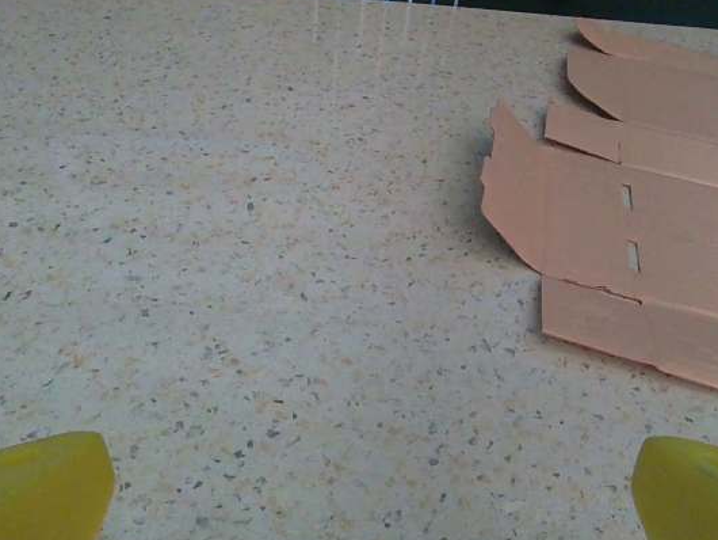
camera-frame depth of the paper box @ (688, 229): 26.2 cm.
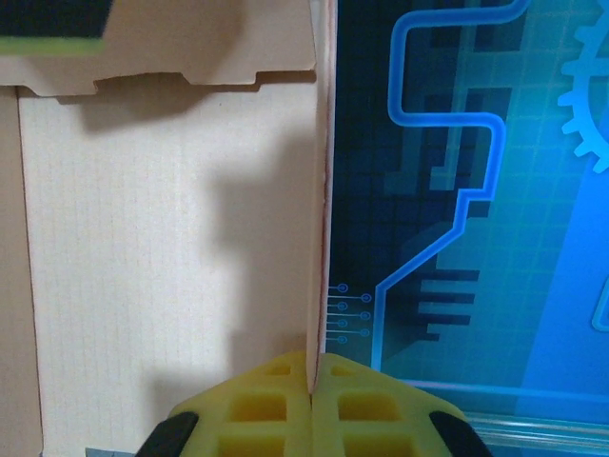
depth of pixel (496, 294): 57.7 cm.
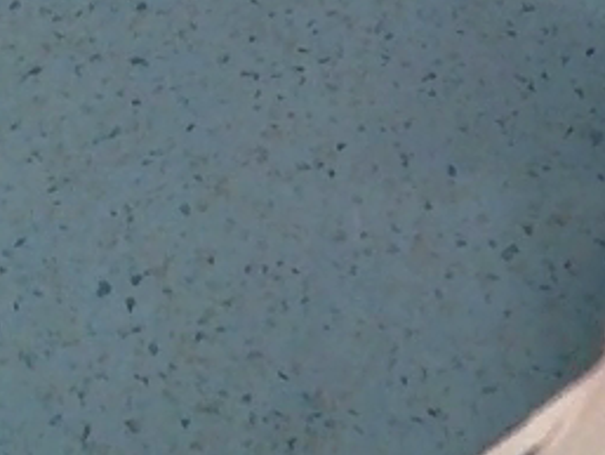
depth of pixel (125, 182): 26.1 cm.
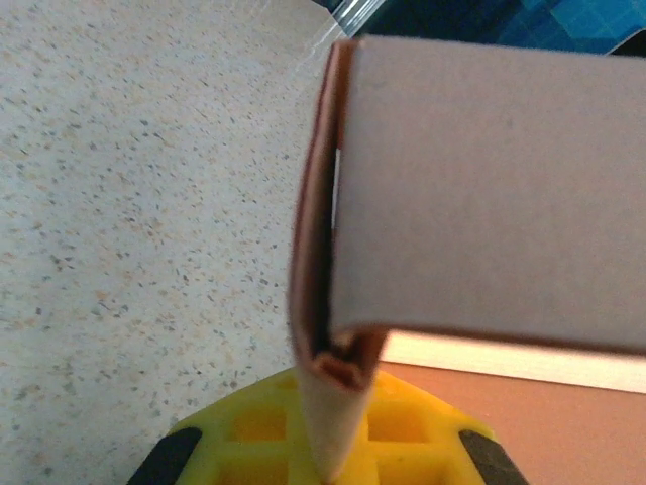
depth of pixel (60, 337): 12.7 cm.
